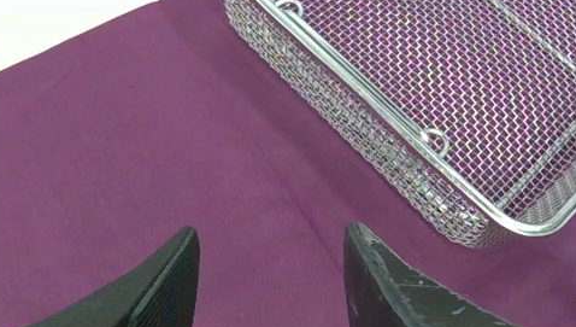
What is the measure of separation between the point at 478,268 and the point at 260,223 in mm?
134

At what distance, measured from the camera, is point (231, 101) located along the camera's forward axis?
0.34m

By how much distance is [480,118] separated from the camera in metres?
0.35

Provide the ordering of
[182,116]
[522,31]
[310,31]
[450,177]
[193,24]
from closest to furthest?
[450,177]
[310,31]
[182,116]
[193,24]
[522,31]

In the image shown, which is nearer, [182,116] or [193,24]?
[182,116]

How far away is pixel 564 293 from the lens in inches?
12.40

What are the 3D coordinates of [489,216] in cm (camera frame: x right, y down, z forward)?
(9.8, 2.6, 25.6)

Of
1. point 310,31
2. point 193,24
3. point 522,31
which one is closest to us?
point 310,31

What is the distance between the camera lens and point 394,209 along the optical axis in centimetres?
32.5

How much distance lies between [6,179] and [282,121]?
173mm

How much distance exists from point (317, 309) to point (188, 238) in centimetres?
18.2

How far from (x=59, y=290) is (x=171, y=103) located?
13.2 centimetres

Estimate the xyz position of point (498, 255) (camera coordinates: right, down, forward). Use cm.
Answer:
(12.8, 5.6, 32.0)

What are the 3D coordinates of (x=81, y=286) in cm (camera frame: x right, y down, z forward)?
(-11.6, 6.9, 28.8)

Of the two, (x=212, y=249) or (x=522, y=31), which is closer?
(x=212, y=249)

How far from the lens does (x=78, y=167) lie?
314 mm

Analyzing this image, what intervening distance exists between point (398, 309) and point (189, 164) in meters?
0.25

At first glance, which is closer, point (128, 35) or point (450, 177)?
point (450, 177)

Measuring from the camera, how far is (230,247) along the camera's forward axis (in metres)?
0.30

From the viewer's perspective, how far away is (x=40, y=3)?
1.181ft

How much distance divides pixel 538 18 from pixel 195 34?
0.25 metres

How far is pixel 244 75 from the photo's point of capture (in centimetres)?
35.0

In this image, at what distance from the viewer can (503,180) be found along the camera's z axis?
0.34 metres
